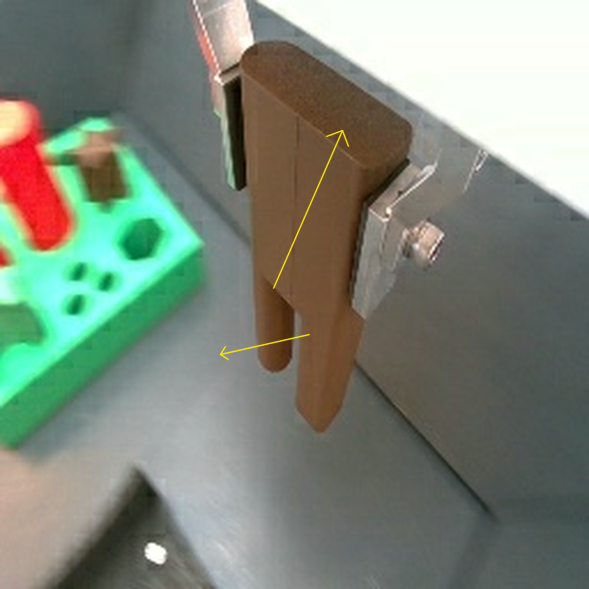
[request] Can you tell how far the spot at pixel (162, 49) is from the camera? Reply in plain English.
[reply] Around 51.7 cm.
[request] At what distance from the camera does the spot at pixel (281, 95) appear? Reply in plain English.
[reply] That's 12.0 cm.
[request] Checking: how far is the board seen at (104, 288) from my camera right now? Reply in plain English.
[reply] Approximately 37.4 cm.
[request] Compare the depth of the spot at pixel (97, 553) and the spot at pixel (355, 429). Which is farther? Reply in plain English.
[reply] Farther: the spot at pixel (355, 429)
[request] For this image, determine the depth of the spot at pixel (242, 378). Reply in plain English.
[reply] The spot at pixel (242, 378) sits about 37.8 cm away.
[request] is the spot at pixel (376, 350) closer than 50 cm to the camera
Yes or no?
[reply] yes
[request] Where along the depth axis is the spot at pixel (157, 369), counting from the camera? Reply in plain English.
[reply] I'd estimate 37.7 cm.
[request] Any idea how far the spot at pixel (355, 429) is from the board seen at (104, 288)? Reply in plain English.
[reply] Around 28.1 cm, point to point.
